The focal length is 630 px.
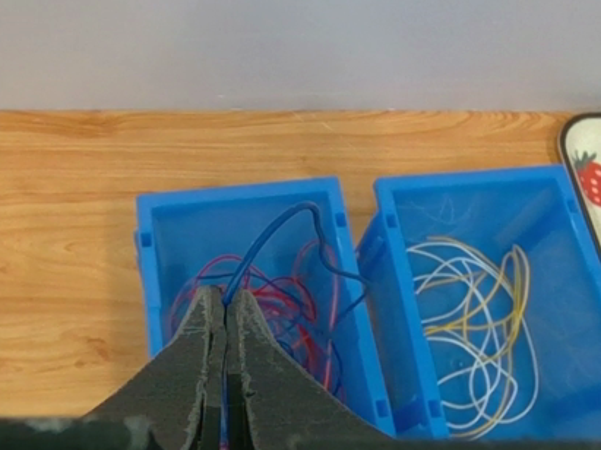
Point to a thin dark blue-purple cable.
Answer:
(269, 231)

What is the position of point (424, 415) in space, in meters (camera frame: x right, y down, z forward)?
(0.079, 0.123, 0.417)

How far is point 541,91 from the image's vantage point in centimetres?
64.8

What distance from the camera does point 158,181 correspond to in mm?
585

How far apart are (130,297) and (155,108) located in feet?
0.645

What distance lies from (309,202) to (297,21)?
0.160 m

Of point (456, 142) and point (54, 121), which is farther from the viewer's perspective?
point (456, 142)

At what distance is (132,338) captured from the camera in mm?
518

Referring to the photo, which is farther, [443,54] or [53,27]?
[443,54]

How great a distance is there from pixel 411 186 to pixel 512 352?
178 millimetres

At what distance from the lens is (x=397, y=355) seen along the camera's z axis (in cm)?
46.8

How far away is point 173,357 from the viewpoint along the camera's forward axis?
10.0cm

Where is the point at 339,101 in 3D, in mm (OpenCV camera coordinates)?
(37, -122, 635)

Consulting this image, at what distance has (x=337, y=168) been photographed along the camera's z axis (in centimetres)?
61.7

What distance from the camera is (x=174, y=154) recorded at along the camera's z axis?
1.970 ft

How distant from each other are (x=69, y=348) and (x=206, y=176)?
0.201 m

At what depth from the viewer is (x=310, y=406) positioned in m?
0.083

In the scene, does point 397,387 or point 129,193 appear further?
point 129,193
